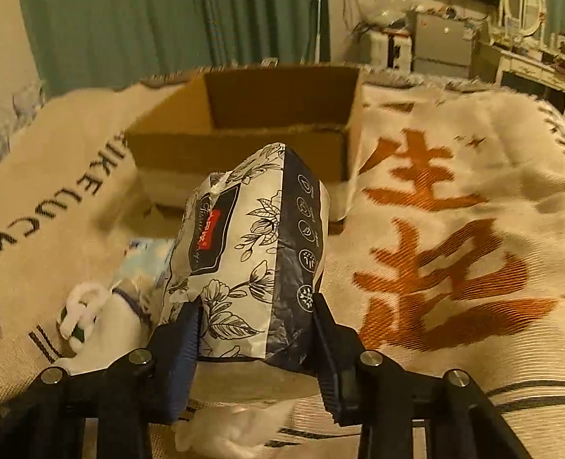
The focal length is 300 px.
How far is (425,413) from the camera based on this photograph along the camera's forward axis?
6.4 centimetres

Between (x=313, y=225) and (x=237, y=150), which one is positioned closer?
(x=313, y=225)

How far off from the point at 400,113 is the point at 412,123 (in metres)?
0.03

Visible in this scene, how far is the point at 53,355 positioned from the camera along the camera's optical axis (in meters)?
0.19

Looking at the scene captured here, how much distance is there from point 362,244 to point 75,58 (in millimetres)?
1247

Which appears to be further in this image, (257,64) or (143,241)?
(257,64)

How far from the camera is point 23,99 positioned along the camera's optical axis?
1.662 ft

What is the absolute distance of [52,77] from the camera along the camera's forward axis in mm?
764

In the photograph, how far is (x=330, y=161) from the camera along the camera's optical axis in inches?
8.90

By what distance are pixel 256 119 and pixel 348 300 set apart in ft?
0.94

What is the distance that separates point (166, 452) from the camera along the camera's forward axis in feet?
0.49

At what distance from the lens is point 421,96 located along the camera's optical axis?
0.47 meters

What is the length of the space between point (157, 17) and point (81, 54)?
634mm

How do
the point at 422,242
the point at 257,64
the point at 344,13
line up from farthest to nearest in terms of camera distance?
the point at 257,64
the point at 344,13
the point at 422,242

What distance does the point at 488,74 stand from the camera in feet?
4.81

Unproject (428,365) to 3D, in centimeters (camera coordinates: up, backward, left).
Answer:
(-8.2, -15.6, -9.0)

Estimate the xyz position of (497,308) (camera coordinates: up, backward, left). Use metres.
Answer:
(-0.047, -0.144, -0.129)

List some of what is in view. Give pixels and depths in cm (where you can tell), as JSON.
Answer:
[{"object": "floral tissue pack", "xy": [251, 255], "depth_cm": 10.3}, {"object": "blanket", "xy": [478, 334], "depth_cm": 14.4}, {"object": "crumpled white plastic bag", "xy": [232, 427], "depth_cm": 14.4}, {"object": "cardboard box", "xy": [256, 127]}]
